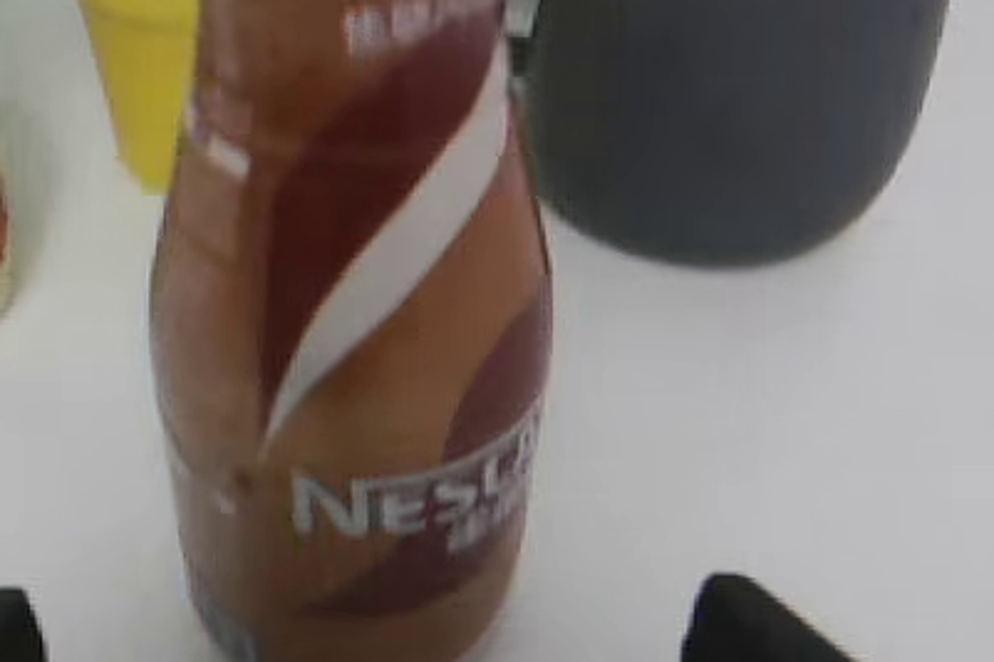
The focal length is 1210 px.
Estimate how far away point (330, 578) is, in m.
0.167
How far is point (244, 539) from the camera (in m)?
0.167
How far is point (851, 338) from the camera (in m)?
0.261
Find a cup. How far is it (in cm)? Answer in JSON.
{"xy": [739, 28], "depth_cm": 23.2}
